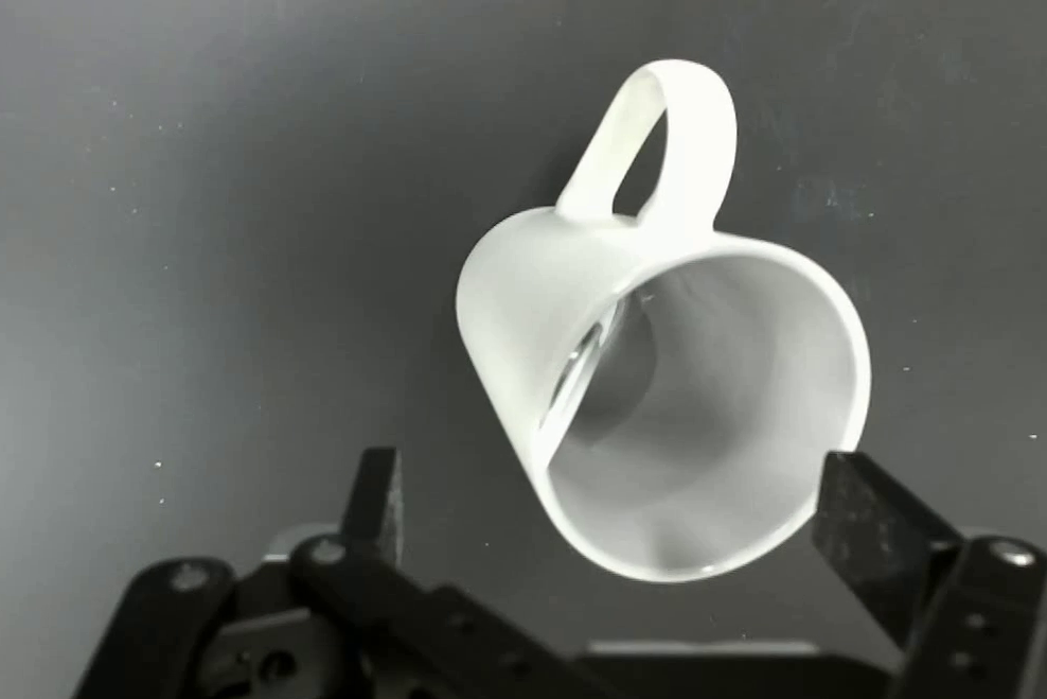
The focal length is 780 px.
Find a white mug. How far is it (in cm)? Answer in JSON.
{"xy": [663, 335], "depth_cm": 30.1}
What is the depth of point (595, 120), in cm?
28.1
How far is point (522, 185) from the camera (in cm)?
28.4
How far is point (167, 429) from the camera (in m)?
0.286
